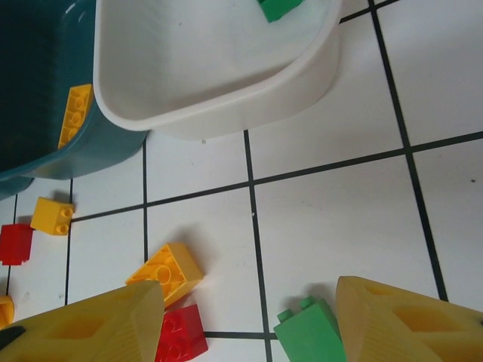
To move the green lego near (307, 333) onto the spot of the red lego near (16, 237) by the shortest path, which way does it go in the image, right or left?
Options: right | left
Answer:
left
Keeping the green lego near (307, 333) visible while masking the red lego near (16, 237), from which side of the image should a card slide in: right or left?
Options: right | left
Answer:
left
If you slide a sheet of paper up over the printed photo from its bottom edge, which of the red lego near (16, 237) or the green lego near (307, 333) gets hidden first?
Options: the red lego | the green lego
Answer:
the green lego
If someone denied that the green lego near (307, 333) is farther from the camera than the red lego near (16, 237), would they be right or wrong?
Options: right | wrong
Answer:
right
